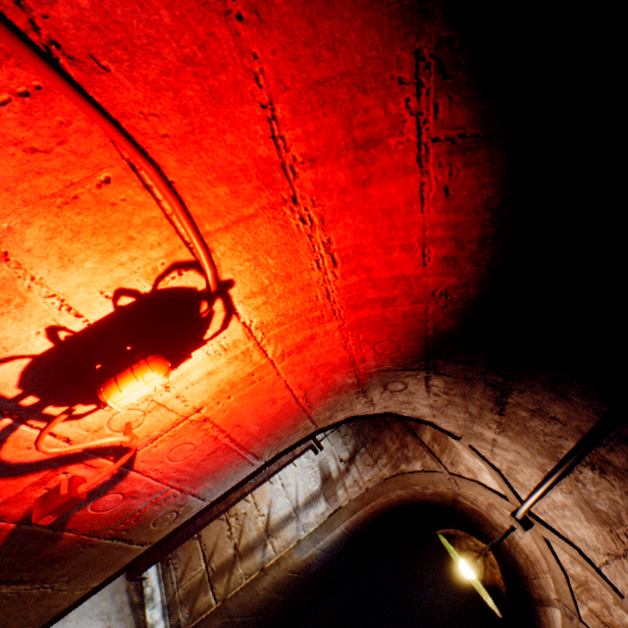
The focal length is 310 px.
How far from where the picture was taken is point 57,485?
106 cm

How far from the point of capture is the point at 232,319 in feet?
3.44

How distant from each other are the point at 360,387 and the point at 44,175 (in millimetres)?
1384

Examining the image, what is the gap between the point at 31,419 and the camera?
0.90 m

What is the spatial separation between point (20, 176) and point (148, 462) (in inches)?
42.0

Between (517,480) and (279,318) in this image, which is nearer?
(279,318)

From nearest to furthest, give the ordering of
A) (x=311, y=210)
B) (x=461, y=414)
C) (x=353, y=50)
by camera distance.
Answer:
(x=353, y=50)
(x=311, y=210)
(x=461, y=414)

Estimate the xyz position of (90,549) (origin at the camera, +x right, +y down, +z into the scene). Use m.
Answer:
(-0.97, 1.02, 1.36)

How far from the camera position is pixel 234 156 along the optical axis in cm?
74

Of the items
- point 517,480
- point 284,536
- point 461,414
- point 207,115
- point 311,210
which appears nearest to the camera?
point 207,115

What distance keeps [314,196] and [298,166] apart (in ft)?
0.29

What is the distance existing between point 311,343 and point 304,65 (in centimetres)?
89

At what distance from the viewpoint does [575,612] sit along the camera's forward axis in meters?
1.97

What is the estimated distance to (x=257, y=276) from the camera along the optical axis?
98 cm

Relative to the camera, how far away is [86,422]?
1000 mm

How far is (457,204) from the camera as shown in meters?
0.81

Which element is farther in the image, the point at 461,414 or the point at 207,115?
the point at 461,414

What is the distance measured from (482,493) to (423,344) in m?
1.87

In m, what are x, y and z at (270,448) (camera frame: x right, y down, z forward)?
(-0.23, 0.71, 1.65)

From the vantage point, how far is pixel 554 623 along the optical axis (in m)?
2.21

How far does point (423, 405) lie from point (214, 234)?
143 centimetres

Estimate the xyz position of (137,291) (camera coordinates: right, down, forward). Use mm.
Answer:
(-478, -60, 852)

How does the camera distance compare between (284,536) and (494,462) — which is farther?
(284,536)
